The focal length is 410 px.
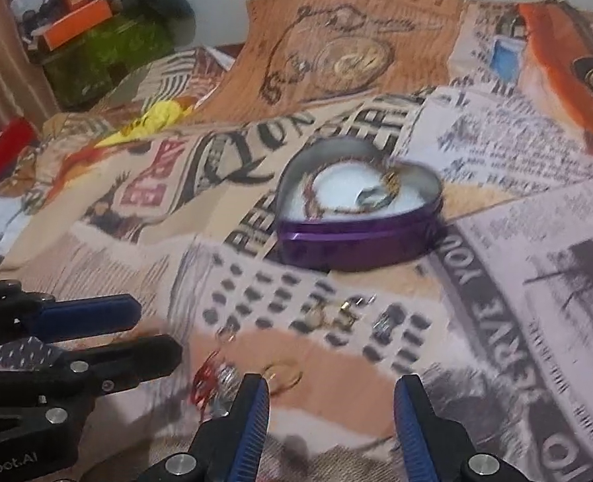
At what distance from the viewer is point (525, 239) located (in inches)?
8.57

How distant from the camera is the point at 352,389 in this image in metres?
0.164

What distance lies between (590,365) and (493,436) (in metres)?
0.066

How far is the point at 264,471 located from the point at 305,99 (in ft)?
1.754

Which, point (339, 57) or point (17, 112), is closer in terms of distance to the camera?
point (339, 57)

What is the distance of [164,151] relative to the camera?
0.391 metres

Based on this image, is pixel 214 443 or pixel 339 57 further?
pixel 339 57

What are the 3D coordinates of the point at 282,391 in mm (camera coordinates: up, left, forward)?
(-63, 6, 164)

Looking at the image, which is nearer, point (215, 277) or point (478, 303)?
point (478, 303)

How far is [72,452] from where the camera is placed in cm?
9.4

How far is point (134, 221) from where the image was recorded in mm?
324

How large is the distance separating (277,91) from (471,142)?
0.380 m

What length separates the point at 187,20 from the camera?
160.4cm

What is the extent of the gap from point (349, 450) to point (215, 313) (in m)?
0.107

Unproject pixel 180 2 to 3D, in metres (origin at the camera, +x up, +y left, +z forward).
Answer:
(1.023, 0.503, 1.479)

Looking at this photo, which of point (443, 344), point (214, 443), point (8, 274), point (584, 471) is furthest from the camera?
point (8, 274)

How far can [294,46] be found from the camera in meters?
0.616

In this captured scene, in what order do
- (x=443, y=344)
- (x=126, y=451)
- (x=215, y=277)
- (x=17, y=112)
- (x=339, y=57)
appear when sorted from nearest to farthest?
(x=126, y=451), (x=443, y=344), (x=215, y=277), (x=339, y=57), (x=17, y=112)

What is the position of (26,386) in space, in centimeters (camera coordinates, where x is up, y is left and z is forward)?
(-4.4, 9.0, 10.7)

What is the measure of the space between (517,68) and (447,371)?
1.782 feet

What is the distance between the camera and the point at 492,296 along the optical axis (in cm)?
19.2

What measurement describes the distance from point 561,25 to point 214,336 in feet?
2.526

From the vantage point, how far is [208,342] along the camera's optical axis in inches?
7.83
